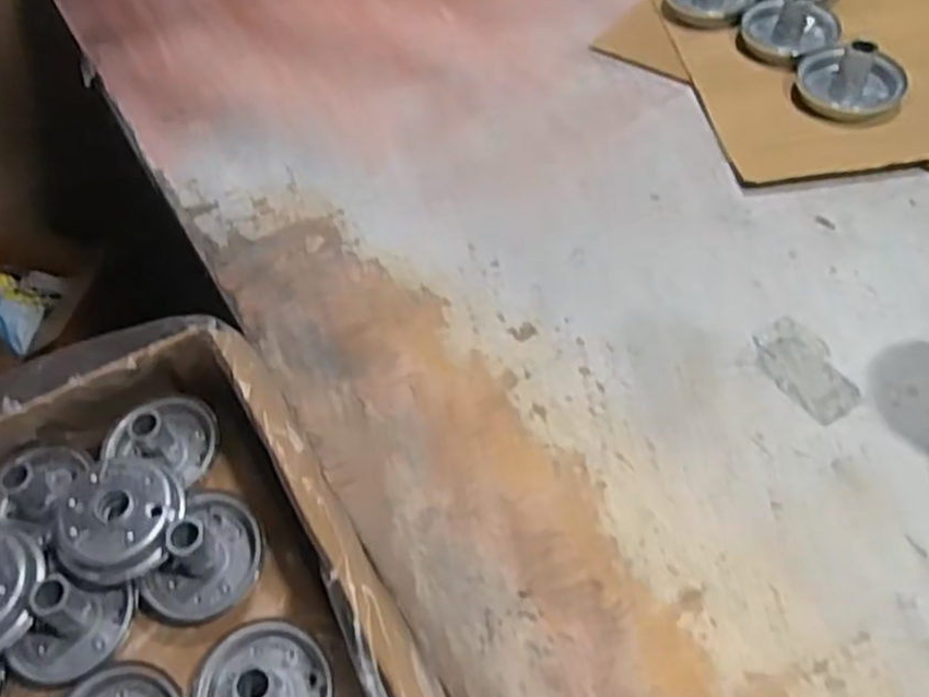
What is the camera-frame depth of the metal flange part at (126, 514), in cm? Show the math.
Edges: (55, 514), (184, 513)
True size across the view ~ 9.2 cm
Size in pixels = sqrt((184 - 55)**2 + (514 - 513)**2) = 129 px
Focal length ~ 820 px
Depth = focal length * true size / size in pixels = 820 * 9.2 / 129 = 58.5 cm
